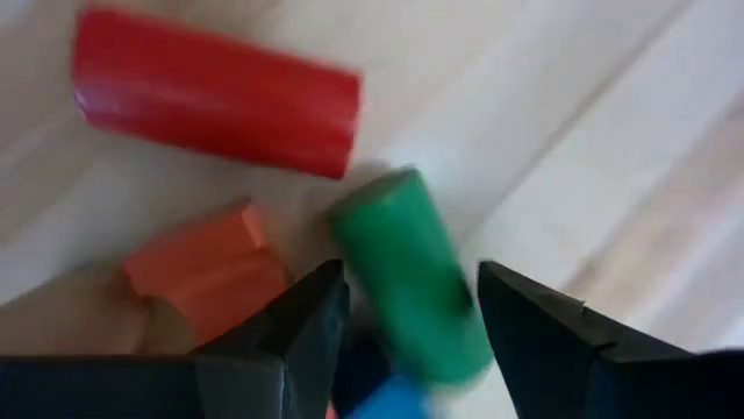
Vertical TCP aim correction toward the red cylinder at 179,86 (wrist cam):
up
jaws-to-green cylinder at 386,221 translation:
left 0.3 inches, up 0.7 inches, back 0.1 inches
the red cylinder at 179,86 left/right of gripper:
left
